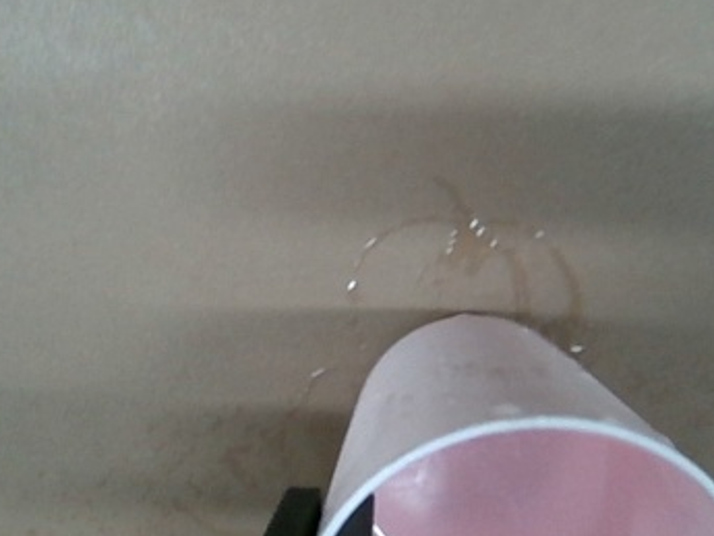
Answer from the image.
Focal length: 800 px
Depth check: which is nearer the camera, the spot at pixel (x=487, y=340) or the spot at pixel (x=5, y=456)? Answer: The spot at pixel (x=487, y=340).
Looking at this photo, what's the depth of the spot at pixel (x=156, y=448), in centimetres? A rough figure will do. Answer: 21 cm.
Let me know the depth of the spot at pixel (x=85, y=530). In centimetres, please. A rough figure will do. Answer: 22 cm.
